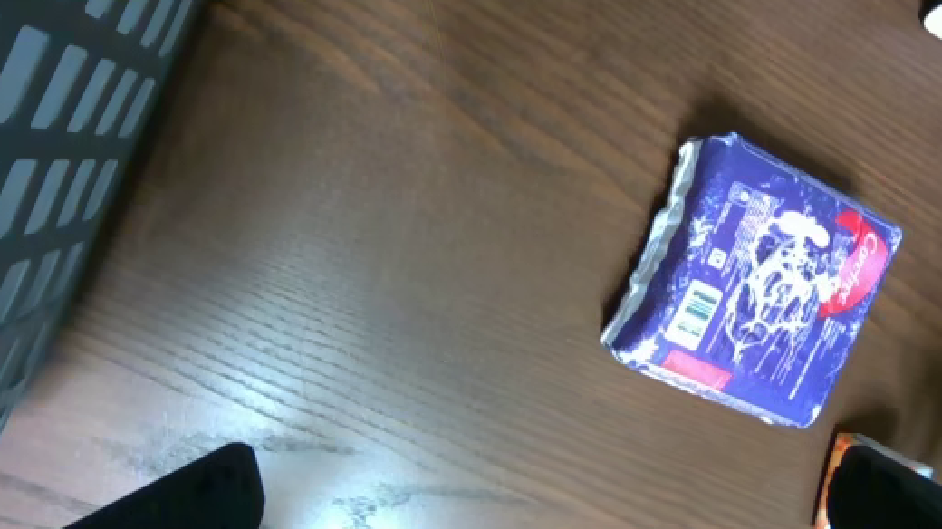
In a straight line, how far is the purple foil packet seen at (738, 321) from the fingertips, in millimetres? 230 millimetres
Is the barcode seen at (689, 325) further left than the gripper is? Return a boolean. false
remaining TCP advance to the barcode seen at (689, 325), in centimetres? 18.4 centimetres
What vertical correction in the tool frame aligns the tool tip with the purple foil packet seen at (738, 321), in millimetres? down 84 millimetres
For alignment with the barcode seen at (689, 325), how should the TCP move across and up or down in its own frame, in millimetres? right 75 millimetres, then down 83 millimetres
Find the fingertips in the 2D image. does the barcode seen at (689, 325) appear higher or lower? higher
